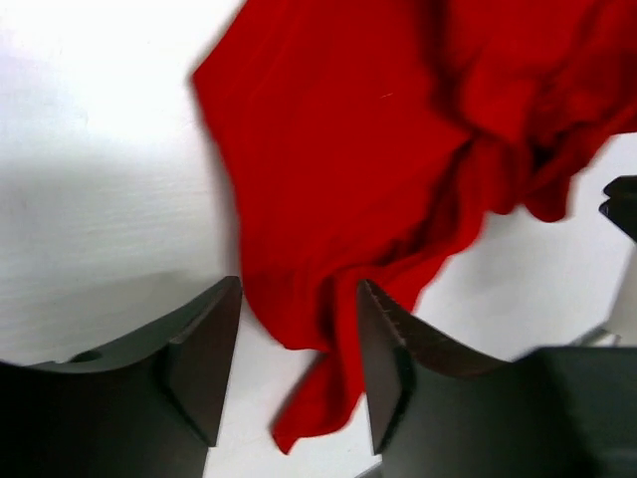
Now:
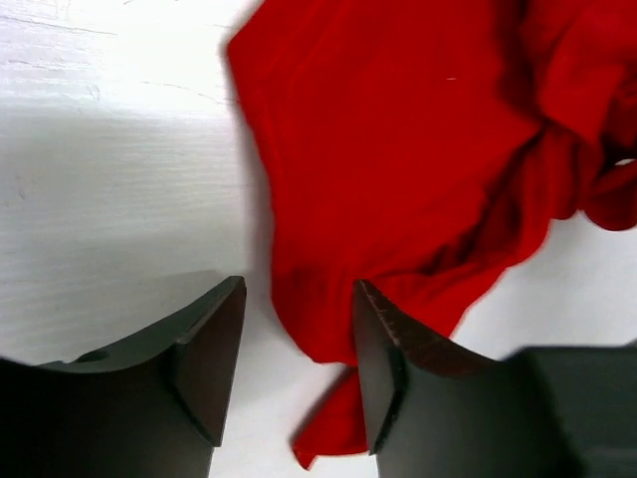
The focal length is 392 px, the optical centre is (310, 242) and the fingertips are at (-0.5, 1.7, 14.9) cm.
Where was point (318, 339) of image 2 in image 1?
[290, 328]
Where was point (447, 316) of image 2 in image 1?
[403, 299]
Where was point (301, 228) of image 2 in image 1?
[263, 228]
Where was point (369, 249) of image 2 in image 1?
[325, 244]
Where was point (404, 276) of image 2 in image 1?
[361, 268]
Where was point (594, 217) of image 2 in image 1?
[529, 209]
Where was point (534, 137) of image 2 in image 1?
[467, 143]
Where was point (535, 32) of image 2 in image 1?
[453, 56]
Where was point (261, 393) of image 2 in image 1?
[239, 382]
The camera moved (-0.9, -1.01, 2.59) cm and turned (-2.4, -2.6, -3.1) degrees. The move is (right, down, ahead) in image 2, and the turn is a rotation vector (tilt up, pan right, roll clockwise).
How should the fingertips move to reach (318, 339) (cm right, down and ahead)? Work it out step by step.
Match in image 1: (290, 328)
Lens distortion: small
Without the rotation = (290, 328) rotated by (2.4, 2.6, 3.1) degrees = (304, 310)
Parallax in y = 310 - 339 = -29 px
Pixels from centre = 310 - 242 = 68 px
Depth = (focal length * move down - pixels from centre * move ahead) / parallax = (392 * (-1.01) - 68 * 2.59) / (-29) = (-395.92 - 176.12) / (-29) = -572.04 / (-29) = 19.7 cm
Right of the camera = (x - centre x) * depth / focal length = (318 - 310) * 19.7 / 392 = 0.4 cm
Down from the camera = (y - centre y) * depth / focal length = (339 - 242) * 19.7 / 392 = 4.9 cm
Offset = (right, down, depth) - fingertips = (0.4, 4.9, 19.7) - (-0.5, 1.7, 14.9) = (0.9, 3.2, 4.8) cm
If I closed now, would that point be between the fingertips? no
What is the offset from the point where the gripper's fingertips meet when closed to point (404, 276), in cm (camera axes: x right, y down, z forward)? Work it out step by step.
Match in image 1: (361, 268)
Lens distortion: small
Without the rotation = (361, 268) rotated by (2.4, 2.6, 3.1) degrees = (378, 255)
Parallax in x = 378 - 404 = -26 px
Pixels from centre = 378 - 310 = 68 px
Depth = (focal length * move right - pixels from centre * move ahead) / parallax = (392 * (-0.9) - 68 * 2.59) / (-26) = (-352.8 - 176.12) / (-26) = -528.92 / (-26) = 20.3 cm
Right of the camera = (x - centre x) * depth / focal length = (404 - 310) * 20.3 / 392 = 4.9 cm
Down from the camera = (y - centre y) * depth / focal length = (276 - 242) * 20.3 / 392 = 1.8 cm
Offset = (right, down, depth) - fingertips = (4.9, 1.8, 20.3) - (-0.5, 1.7, 14.9) = (5.4, 0.1, 5.4) cm
If I closed now, would that point be between the fingertips? no
